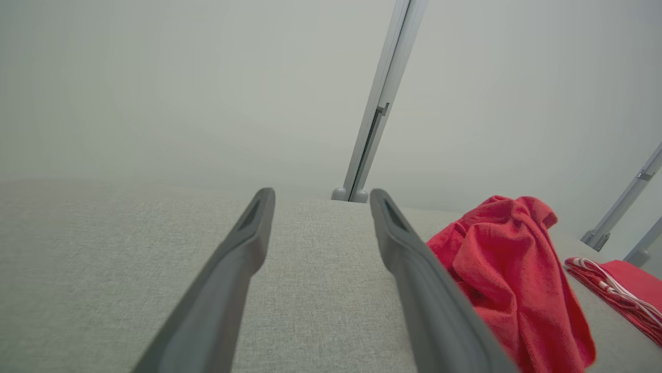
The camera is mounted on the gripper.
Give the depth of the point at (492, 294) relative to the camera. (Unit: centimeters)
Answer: 19.4
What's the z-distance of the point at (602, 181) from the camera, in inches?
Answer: 35.7
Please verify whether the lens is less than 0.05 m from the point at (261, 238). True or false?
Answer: False.
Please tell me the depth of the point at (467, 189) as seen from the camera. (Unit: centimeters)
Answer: 83.0
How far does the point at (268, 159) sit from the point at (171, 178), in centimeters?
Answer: 25.9
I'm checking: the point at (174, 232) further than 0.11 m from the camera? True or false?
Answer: True.
